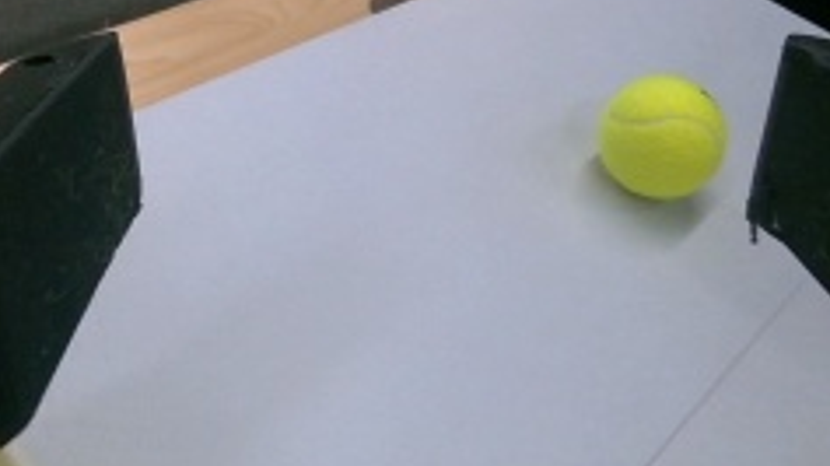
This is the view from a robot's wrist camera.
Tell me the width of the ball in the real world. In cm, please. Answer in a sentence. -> The real width of the ball is roughly 6.5 cm.
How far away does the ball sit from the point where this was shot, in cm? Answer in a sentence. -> The distance from the camera to the ball is 38.5 cm.
